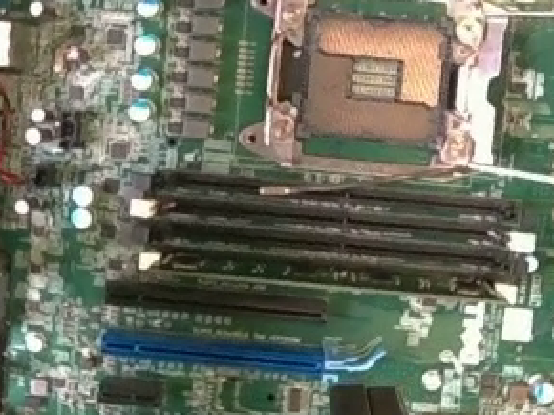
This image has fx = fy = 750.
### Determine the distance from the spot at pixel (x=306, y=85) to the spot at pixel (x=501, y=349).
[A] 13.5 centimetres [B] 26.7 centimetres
[A] 13.5 centimetres

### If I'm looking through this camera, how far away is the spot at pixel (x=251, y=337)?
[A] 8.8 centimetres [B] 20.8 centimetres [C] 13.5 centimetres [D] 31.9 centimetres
[D] 31.9 centimetres

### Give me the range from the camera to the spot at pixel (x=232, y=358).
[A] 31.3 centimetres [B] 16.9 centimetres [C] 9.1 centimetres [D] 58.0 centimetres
[A] 31.3 centimetres

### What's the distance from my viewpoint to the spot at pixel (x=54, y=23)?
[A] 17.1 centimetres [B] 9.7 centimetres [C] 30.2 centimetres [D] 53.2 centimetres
[C] 30.2 centimetres

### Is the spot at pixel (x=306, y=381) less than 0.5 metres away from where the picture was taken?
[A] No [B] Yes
[B] Yes

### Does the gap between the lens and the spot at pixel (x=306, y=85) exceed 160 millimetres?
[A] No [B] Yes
[B] Yes

